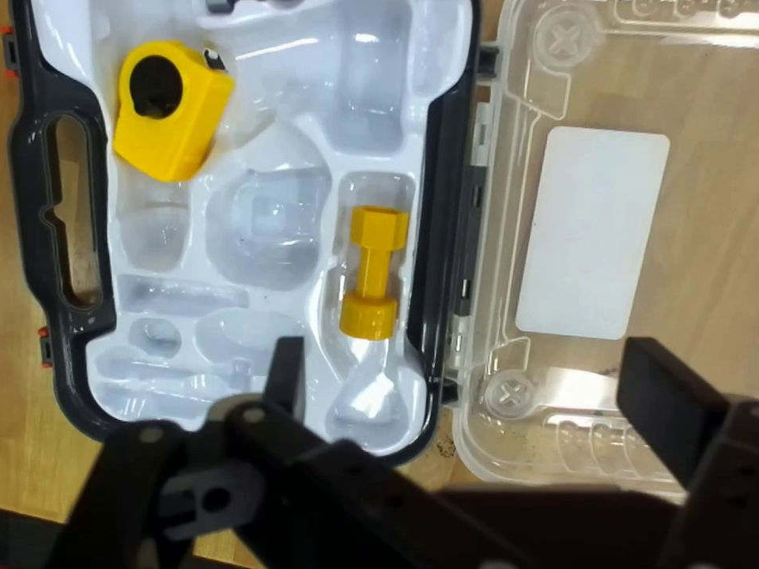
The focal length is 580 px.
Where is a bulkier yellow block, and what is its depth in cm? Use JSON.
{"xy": [171, 92], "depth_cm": 27.7}
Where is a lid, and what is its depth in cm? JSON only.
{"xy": [667, 141], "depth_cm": 30.9}
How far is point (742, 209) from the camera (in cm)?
31.6
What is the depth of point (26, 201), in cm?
30.4
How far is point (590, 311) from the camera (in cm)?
33.9
